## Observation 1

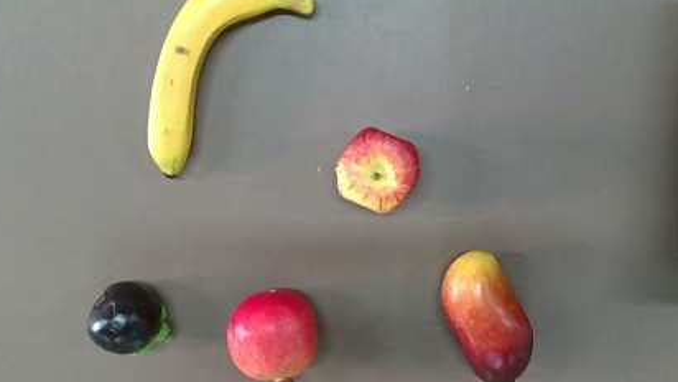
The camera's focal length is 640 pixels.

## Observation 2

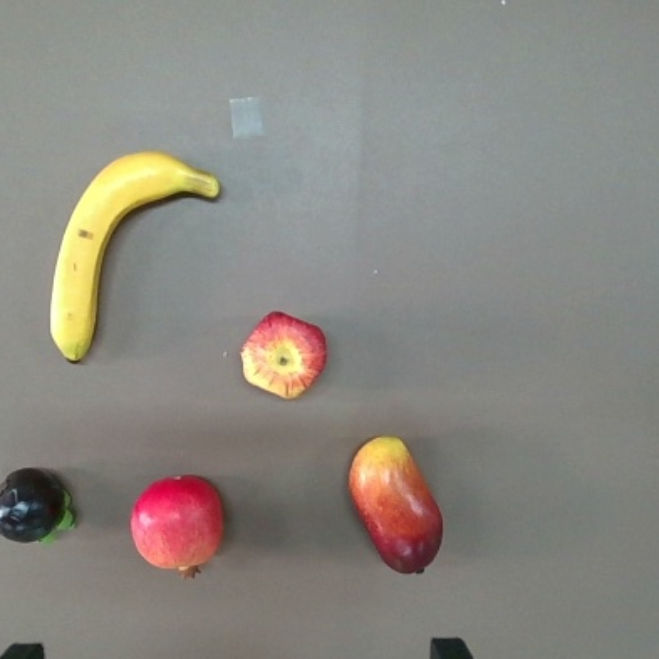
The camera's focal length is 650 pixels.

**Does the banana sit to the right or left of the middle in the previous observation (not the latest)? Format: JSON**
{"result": "left"}

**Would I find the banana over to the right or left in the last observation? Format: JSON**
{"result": "left"}

